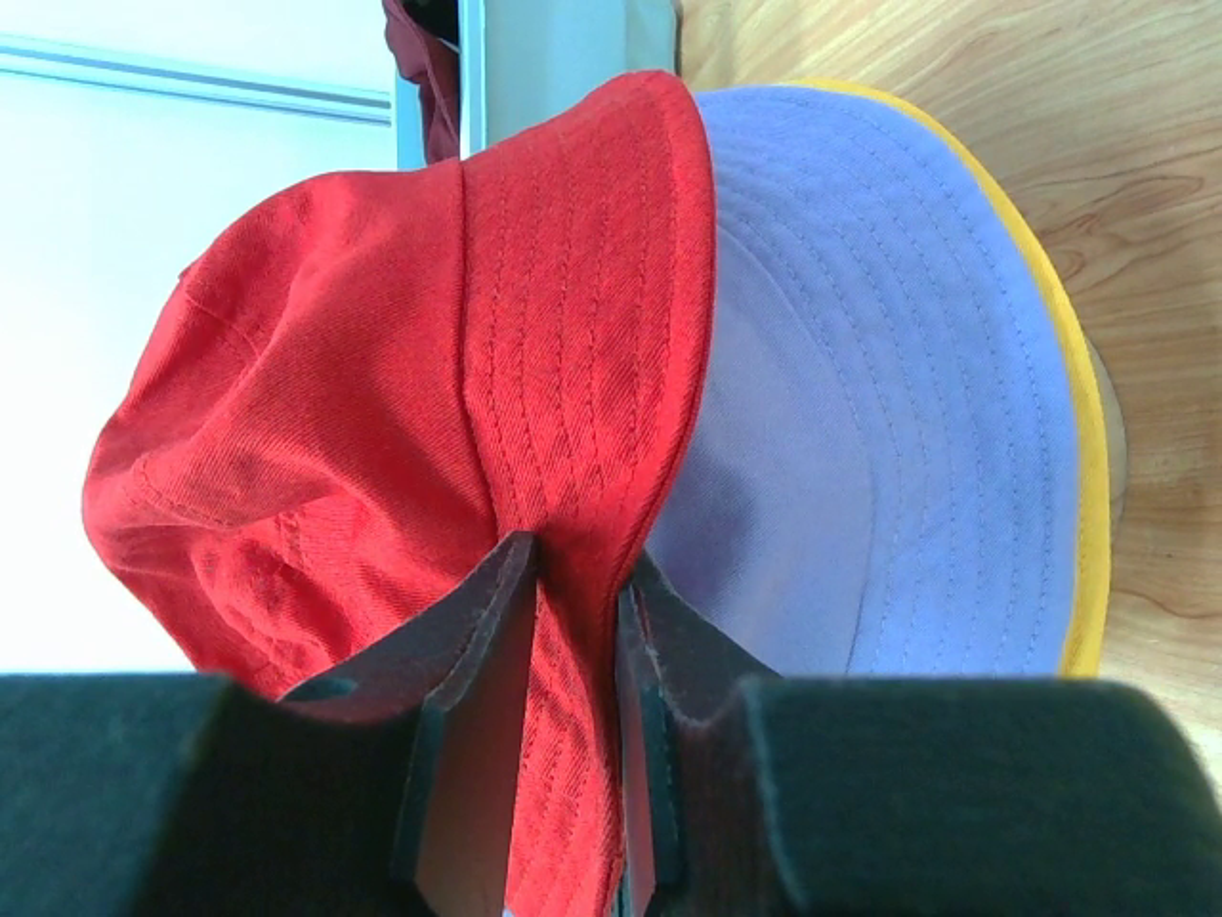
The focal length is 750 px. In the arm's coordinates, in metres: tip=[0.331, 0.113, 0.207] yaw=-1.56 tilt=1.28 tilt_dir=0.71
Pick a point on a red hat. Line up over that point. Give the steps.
Red hat: pixel (409, 367)
Spot straight below the gripper: (701, 540)
Gap right in the image ≈ -0.018 m
Gap up in the image ≈ 0.037 m
Image right, in the arm's axes = (cos(yaw), sin(yaw)) = (cos(-1.56), sin(-1.56)) = (0.011, -1.000)
Image up, in the arm's axes = (-sin(yaw), cos(yaw)) = (1.000, 0.011)
Move = gap right × image right + gap up × image up = -0.018 × (0.011, -1.000) + 0.037 × (1.000, 0.011) = (0.037, 0.018) m
Target = tip + move = (0.331, 0.113) + (0.037, 0.018) = (0.368, 0.131) m
Distance to move = √(0.037² + 0.018²) = 0.041 m
Lined up before moving (within 0.02 m)? 0.041 ≥ 0.02, so no
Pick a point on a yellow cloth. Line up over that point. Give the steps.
Yellow cloth: pixel (1083, 640)
Spot straight below the gripper: (701, 540)
Gap right in the image ≈ 0.037 m
Gap up in the image ≈ -0.022 m
Image right, in the arm's axes = (cos(yaw), sin(yaw)) = (cos(-1.56), sin(-1.56)) = (0.011, -1.000)
Image up, in the arm's axes = (-sin(yaw), cos(yaw)) = (1.000, 0.011)
Move = gap right × image right + gap up × image up = 0.037 × (0.011, -1.000) + (-0.022) × (1.000, 0.011) = (-0.022, -0.037) m
Target = tip + move = (0.331, 0.113) + (-0.022, -0.037) = (0.309, 0.076) m
Distance to move = √((-0.022)² + (-0.037)²) = 0.043 m
Lined up before moving (within 0.02 m)? 0.043 ≥ 0.02, so no
